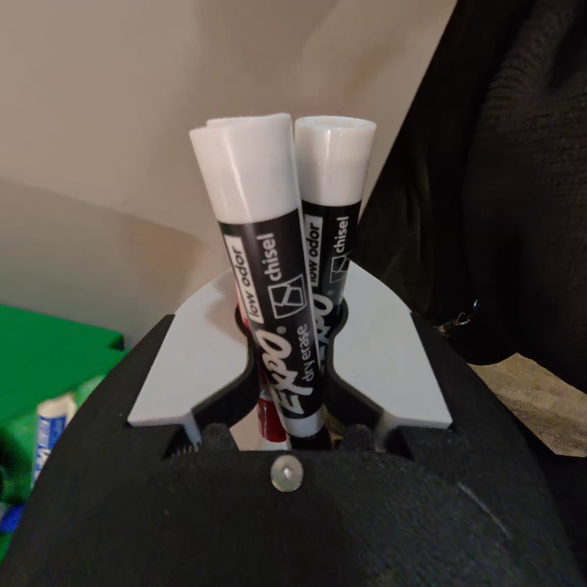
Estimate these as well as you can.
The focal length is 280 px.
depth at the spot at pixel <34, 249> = 7 in
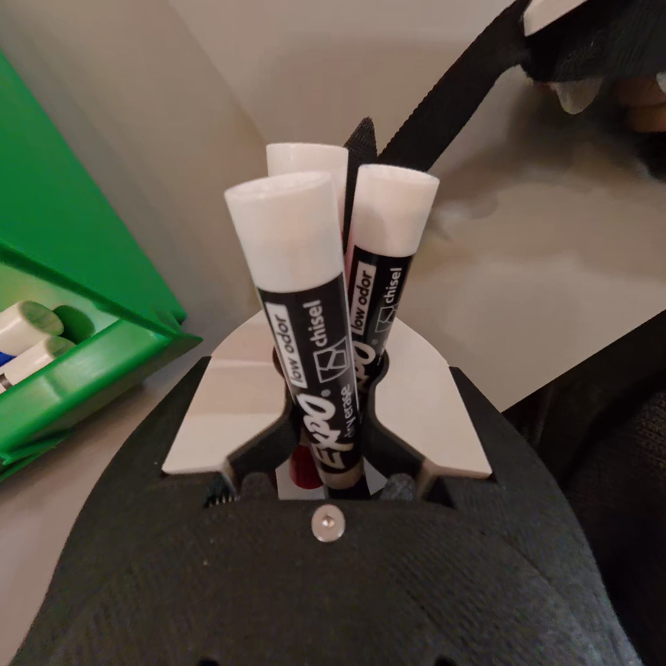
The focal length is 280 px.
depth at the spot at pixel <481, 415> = 3 in
